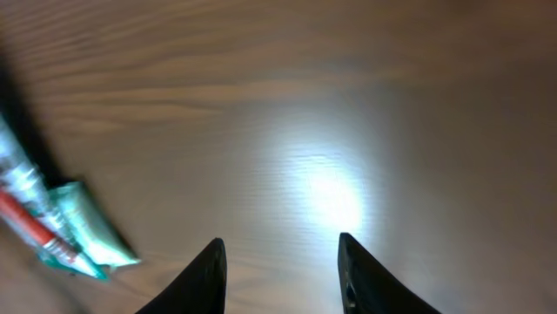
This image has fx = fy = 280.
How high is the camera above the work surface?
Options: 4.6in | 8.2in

8.2in

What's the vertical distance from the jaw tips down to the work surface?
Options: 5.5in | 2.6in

5.5in

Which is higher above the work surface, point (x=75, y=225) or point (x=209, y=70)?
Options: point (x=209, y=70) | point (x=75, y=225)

point (x=75, y=225)

